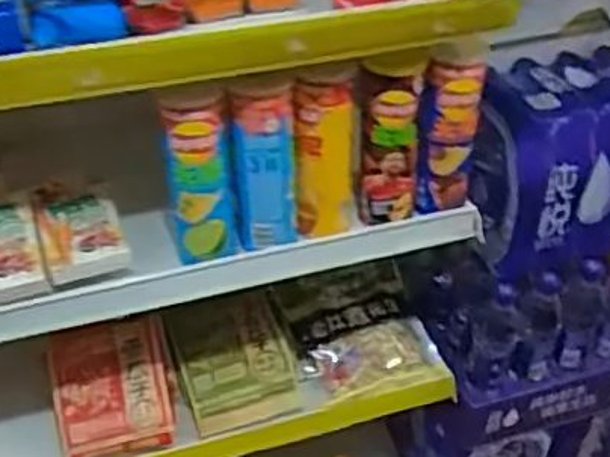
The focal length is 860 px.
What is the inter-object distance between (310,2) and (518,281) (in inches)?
19.93

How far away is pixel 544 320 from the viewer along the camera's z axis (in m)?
1.180

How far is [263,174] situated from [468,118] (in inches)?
9.11

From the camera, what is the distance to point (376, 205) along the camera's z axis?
981 mm

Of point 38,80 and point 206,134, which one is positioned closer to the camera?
point 38,80

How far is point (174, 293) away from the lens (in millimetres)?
930

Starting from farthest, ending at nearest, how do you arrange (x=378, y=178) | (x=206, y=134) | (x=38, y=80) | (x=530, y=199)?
(x=530, y=199) → (x=378, y=178) → (x=206, y=134) → (x=38, y=80)

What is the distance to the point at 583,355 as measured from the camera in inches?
48.12

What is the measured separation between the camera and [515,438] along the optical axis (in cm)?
126.1

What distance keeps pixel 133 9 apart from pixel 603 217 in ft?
2.227

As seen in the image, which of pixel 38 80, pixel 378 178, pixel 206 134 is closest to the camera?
pixel 38 80

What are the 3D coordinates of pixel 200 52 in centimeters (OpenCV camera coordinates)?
(-9.0, -15.2, 75.5)

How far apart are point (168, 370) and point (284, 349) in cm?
15.8

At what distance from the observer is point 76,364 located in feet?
3.693

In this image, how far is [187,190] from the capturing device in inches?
35.00

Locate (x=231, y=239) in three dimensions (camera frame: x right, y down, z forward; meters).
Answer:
(-0.079, 0.012, 0.945)

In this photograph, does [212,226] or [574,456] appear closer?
[212,226]

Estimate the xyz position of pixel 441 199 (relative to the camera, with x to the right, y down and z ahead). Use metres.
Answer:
(0.161, -0.033, 1.005)

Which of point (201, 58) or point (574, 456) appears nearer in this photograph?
point (201, 58)

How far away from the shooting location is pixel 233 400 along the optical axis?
3.744ft

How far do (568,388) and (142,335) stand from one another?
617 millimetres

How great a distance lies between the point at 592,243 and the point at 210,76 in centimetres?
62.6

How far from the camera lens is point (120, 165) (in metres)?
1.061
